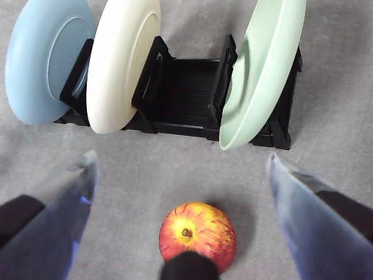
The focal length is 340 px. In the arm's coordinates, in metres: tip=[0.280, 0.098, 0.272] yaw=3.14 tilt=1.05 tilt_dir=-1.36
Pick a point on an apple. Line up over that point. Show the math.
Apple: pixel (197, 233)
Spot straight below the gripper: (276, 276)
Gap right in the image ≈ -0.058 m
Gap up in the image ≈ 0.029 m
Image right, in the arm's axes = (cos(yaw), sin(yaw)) = (cos(3.14), sin(3.14)) = (-1.000, 0.002)
Image up, in the arm's axes = (-sin(yaw), cos(yaw)) = (-0.002, -1.000)
Move = gap right * image right + gap up * image up = -0.058 * (-1.000, 0.002) + 0.029 * (-0.002, -1.000) = (0.058, -0.029) m
New position = tip + move = (0.280, 0.098) + (0.058, -0.029) = (0.338, 0.069) m
Distance to move = sqrt(0.058^2 + (-0.029)^2) = 0.065 m
Lined up to begin with (within 0.02 m)? 0.065 >= 0.02, so no
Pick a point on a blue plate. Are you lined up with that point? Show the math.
Blue plate: pixel (46, 62)
Spot straight below the gripper: (276, 276)
Gap right in the image ≈ -0.221 m
Gap up in the image ≈ 0.224 m
Image right, in the arm's axes = (cos(yaw), sin(yaw)) = (cos(3.14), sin(3.14)) = (-1.000, 0.002)
Image up, in the arm's axes = (-sin(yaw), cos(yaw)) = (-0.002, -1.000)
Move = gap right * image right + gap up * image up = -0.221 * (-1.000, 0.002) + 0.224 * (-0.002, -1.000) = (0.221, -0.224) m
New position = tip + move = (0.280, 0.098) + (0.221, -0.224) = (0.501, -0.126) m
Distance to move = sqrt(0.221^2 + (-0.224)^2) = 0.315 m
Lined up (within 0.02 m)? 0.315 >= 0.02, so no
